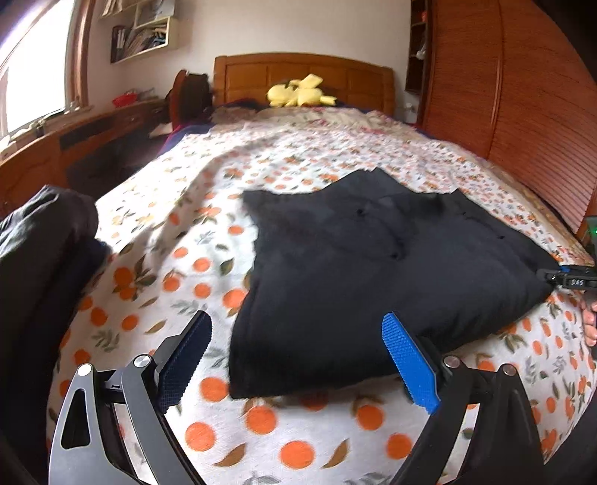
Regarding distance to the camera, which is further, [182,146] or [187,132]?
[187,132]

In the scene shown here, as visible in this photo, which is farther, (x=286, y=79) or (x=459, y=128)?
(x=286, y=79)

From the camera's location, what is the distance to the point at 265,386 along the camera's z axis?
12.3 centimetres

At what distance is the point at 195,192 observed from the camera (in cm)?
36.6

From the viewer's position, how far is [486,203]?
460 millimetres

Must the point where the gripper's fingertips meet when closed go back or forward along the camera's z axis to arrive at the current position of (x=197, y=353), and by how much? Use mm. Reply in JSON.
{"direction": "back", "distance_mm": 41}

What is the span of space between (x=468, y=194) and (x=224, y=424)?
0.70 m

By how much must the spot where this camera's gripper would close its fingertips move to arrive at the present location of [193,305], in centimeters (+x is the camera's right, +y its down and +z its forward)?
(-10.1, 1.8, 7.3)

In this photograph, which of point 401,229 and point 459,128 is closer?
point 401,229

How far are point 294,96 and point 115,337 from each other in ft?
5.51

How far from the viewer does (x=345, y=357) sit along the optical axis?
0.13 meters

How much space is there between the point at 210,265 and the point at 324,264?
0.14 meters

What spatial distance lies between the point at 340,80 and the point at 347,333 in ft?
6.42

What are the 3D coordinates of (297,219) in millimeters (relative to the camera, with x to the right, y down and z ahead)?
(0, -37, 265)

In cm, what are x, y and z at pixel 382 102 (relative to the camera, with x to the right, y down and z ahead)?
(72.7, -126.6, 155.5)

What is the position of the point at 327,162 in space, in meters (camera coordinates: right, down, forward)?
(0.078, -0.229, 0.563)

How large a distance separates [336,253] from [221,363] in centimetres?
13.4

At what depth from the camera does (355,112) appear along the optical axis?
134.3cm

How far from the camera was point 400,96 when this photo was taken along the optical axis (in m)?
1.60

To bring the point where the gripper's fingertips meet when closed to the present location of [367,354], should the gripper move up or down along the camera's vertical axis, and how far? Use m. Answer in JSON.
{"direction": "down", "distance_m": 0.030}

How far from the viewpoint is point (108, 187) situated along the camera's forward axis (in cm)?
85.9

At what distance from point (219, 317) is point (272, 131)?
920mm

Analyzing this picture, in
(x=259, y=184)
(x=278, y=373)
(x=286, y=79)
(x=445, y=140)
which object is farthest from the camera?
(x=286, y=79)

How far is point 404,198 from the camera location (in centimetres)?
29.1

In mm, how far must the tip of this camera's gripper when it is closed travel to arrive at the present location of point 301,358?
30

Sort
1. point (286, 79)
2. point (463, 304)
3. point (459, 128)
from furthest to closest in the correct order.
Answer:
point (286, 79)
point (459, 128)
point (463, 304)

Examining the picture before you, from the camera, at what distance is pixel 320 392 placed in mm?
144
